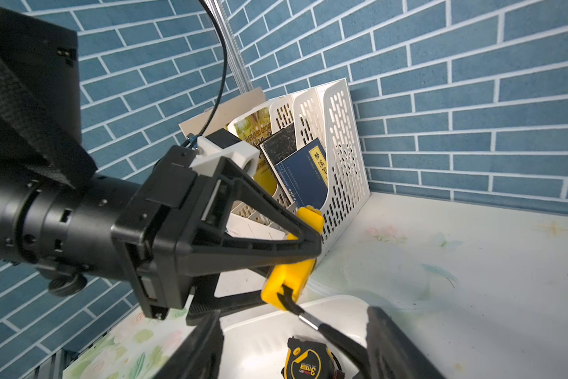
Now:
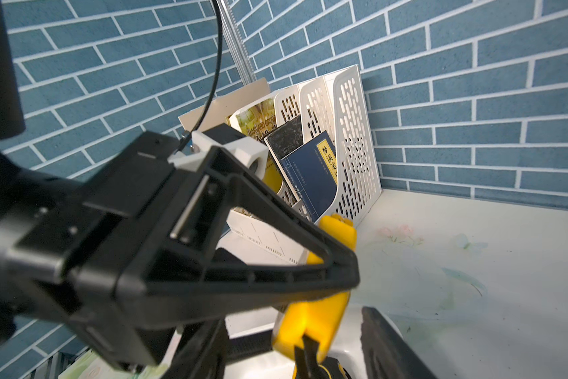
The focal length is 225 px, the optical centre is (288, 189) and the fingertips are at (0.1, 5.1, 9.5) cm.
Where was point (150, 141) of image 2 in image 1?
[178, 154]
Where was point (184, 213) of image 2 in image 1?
[208, 206]
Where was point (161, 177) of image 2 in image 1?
[189, 181]
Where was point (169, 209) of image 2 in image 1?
[199, 203]
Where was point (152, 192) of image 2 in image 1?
[185, 191]
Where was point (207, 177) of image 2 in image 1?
[220, 180]
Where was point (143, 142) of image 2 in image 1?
[173, 155]
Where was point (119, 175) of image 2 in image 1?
[163, 180]
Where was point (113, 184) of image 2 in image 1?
[160, 185]
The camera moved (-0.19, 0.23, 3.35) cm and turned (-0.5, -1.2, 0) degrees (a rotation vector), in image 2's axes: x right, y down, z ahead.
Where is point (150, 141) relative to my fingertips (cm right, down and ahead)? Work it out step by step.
Match in image 1: (178, 154)
Lens distortion: small
Without the rotation = (178, 154) rotated by (0.5, 1.2, 0) degrees = (184, 152)
Shift in x = 184 - 150 = 34 px
Pixels from centre = 184 - 288 = -104 px
Depth = (focal length * move right - pixels from centre * move ahead) / shift = (225 * (-0.19) - (-104) * 3.35) / 34 = (-42.75 - (-348.4)) / 34 = 305.65 / 34 = 9.0 cm
Right of the camera = (x - centre x) * depth / focal length = (150 - 288) * 9.0 / 225 = -5.5 cm
Down from the camera = (y - centre y) * depth / focal length = (141 - 189) * 9.0 / 225 = -1.9 cm
Offset = (right, down, depth) - fingertips = (-5.5, -1.9, 9.0) - (0.1, 5.1, 9.5) = (-5.6, -7.0, -0.5) cm
Would the fingertips close on that exact spot? no
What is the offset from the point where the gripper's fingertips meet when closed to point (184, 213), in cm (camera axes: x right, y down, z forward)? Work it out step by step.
Match in image 1: (208, 206)
Lens distortion: small
Without the rotation = (208, 206) rotated by (0.5, 1.2, 0) degrees = (213, 204)
Shift in x = 213 - 184 = 29 px
Pixels from centre = 213 - 288 = -75 px
Depth = (focal length * move right - pixels from centre * move ahead) / shift = (225 * (-0.19) - (-75) * 3.35) / 29 = (-42.75 - (-251.25)) / 29 = 208.5 / 29 = 7.2 cm
Right of the camera = (x - centre x) * depth / focal length = (184 - 288) * 7.2 / 225 = -3.3 cm
Down from the camera = (y - centre y) * depth / focal length = (213 - 189) * 7.2 / 225 = 0.8 cm
Offset = (right, down, depth) - fingertips = (-3.3, 0.8, 7.2) - (0.1, 5.1, 9.5) = (-3.4, -4.3, -2.3) cm
Would the fingertips close on that exact spot? no
